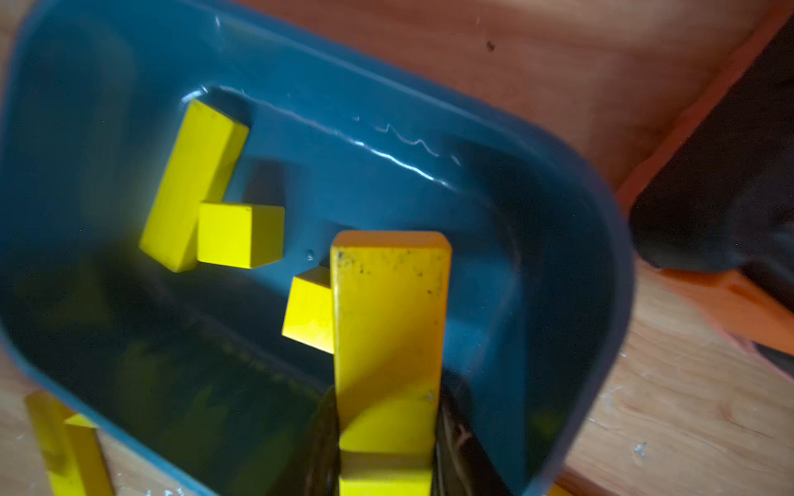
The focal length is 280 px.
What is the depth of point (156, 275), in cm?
17.8
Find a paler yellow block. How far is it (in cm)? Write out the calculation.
Location: (211, 140)
Endpoints: (165, 266), (220, 113)
Size in the image = √((220 - 165)² + (266 - 113)²) = 163 px
Actual size ≈ 9.0 cm
Depth = focal length · actual size / size in the image = 280 · 9.0 / 163 = 15.5 cm
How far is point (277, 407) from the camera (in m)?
0.153
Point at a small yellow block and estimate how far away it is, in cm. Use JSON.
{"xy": [241, 231], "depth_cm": 14.2}
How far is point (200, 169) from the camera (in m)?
0.156
